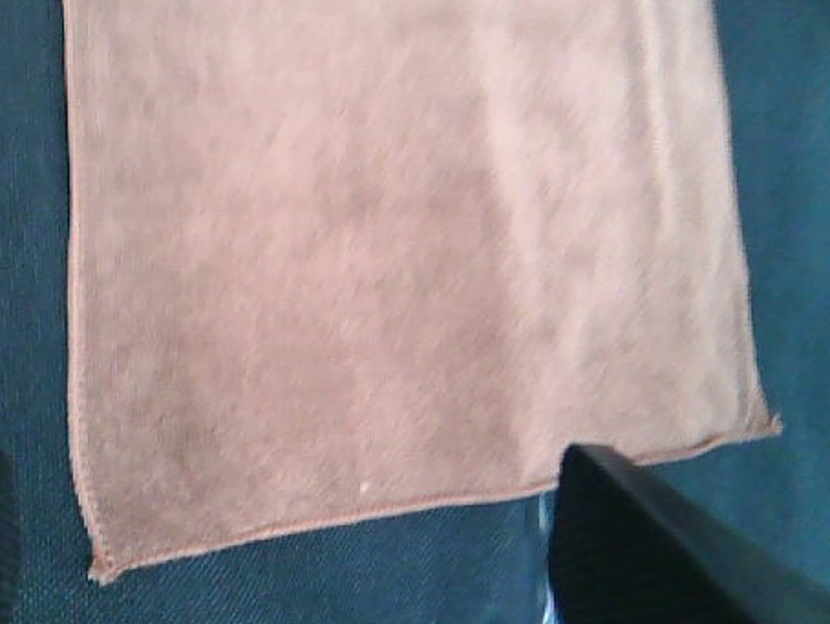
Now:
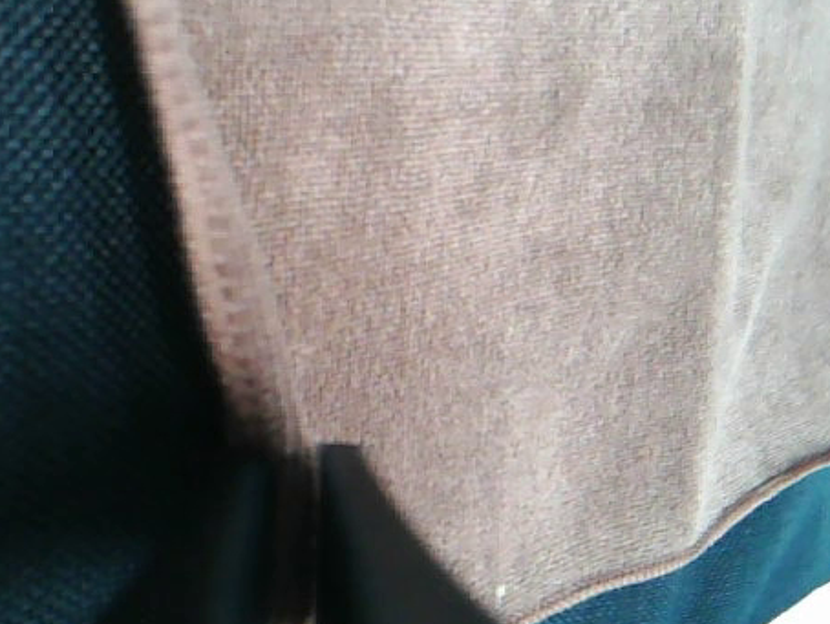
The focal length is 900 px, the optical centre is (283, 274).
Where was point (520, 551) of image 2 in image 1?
[378, 465]
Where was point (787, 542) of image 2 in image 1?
hidden
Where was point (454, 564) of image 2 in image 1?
[323, 463]
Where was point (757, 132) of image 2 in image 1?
[543, 222]
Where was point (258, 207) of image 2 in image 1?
[173, 245]
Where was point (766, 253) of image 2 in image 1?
[576, 301]
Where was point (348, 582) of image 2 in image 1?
on the gripper
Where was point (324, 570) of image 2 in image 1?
on the gripper
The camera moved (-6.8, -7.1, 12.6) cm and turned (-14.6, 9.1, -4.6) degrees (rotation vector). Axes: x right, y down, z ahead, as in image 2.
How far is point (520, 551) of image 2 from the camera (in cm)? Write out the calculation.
In image 1: (378, 465)
Lens distortion: small
Corrected for the turn = (378, 465) rotated by (14.6, -9.1, 4.6) degrees = (227, 233)
Disparity in y = 233 − 551 = -318 px
Pixels from centre = 233 − 274 = -41 px
Depth = (focal length × move down − pixels from centre × move ahead) / disparity = (900 × (-7.1) − (-41) × 12.6) / (-318) = (-6390 − (-516.6)) / (-318) = -5873.4 / (-318) = 18.5 cm
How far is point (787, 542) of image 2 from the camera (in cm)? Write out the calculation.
In image 1: hidden, so can't triangulate
Depth by eye ≈ 28.9 cm
